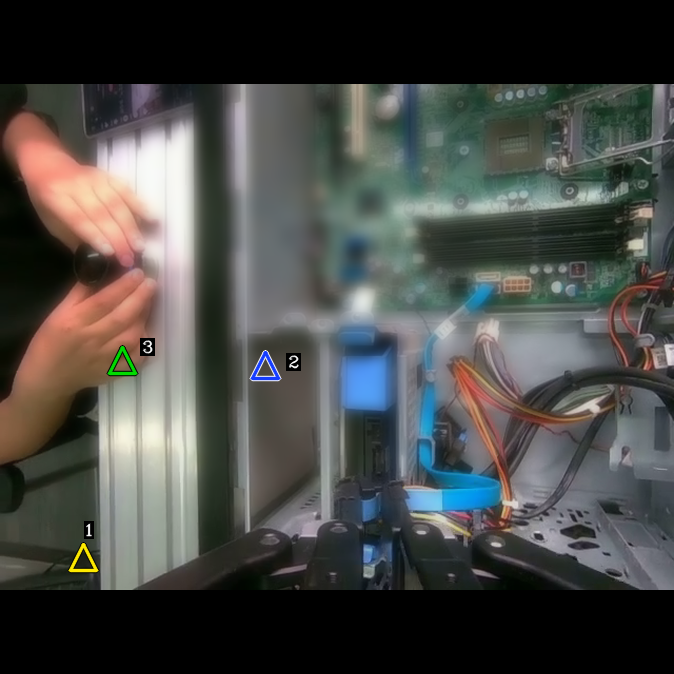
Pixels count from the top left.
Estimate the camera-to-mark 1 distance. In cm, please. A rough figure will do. 65 cm
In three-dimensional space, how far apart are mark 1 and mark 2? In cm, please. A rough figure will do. 61 cm
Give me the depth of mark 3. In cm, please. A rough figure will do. 43 cm
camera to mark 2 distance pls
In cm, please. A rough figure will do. 28 cm
